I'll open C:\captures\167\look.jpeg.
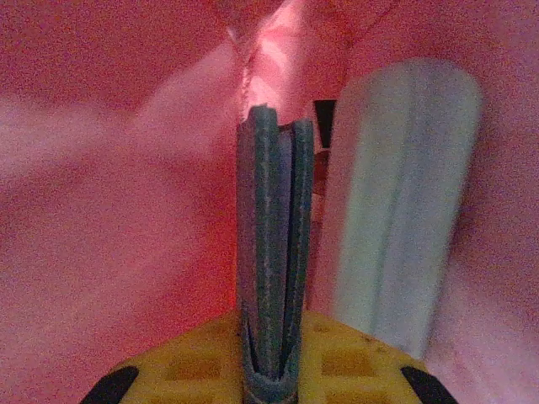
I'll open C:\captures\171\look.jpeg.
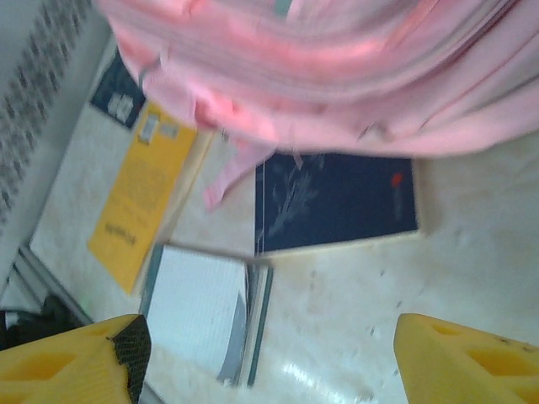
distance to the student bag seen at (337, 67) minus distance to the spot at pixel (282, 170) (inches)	-4
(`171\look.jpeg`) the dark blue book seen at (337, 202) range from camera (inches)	9
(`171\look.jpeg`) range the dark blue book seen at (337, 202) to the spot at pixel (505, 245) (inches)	4
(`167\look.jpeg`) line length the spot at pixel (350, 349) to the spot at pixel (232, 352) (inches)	1
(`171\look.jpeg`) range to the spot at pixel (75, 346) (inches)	3
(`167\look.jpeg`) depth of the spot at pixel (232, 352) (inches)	3
